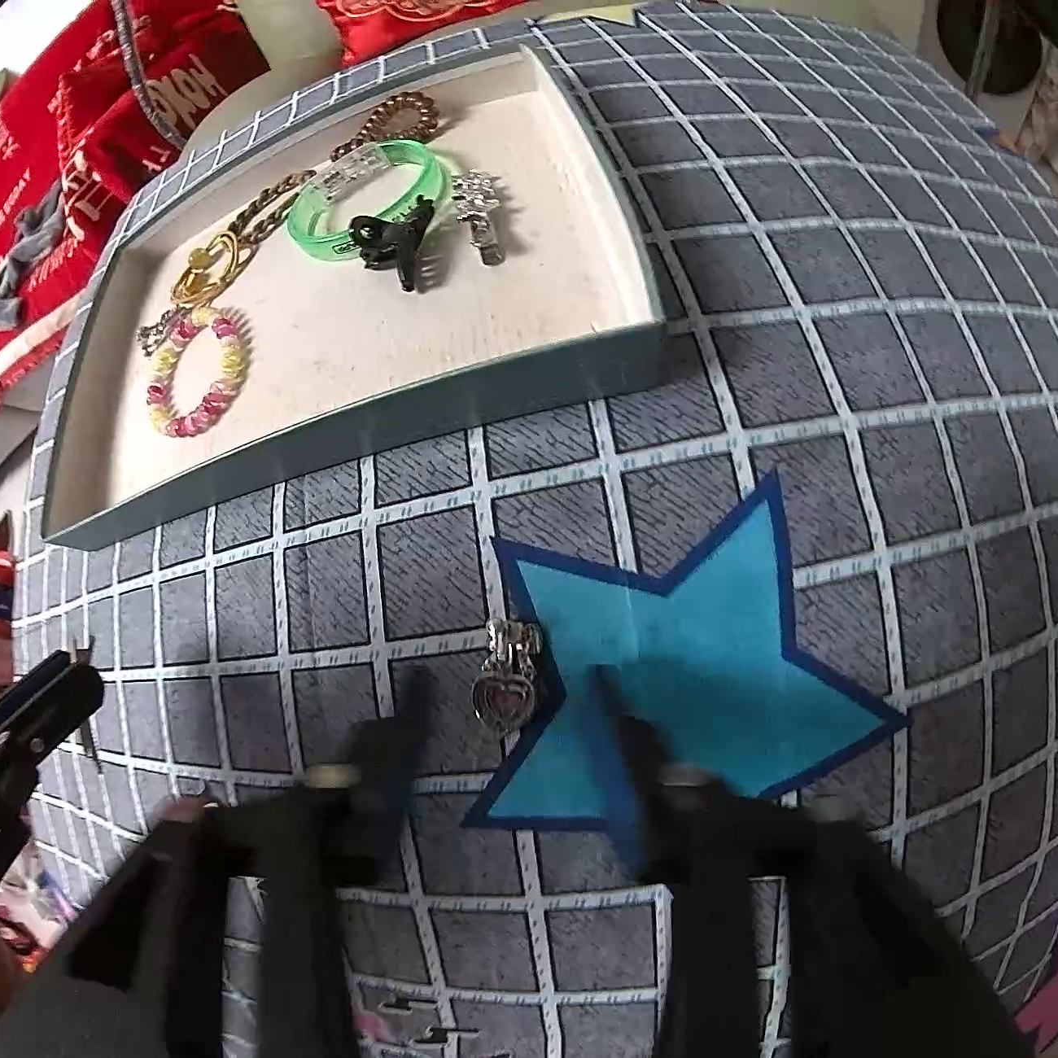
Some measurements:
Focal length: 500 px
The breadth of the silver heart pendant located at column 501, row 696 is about 1.9 cm.
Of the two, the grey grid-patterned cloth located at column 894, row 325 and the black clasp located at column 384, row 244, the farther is the black clasp.
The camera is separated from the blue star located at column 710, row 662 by 13.0 cm.
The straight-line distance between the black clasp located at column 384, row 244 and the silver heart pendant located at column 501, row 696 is 16.9 cm.
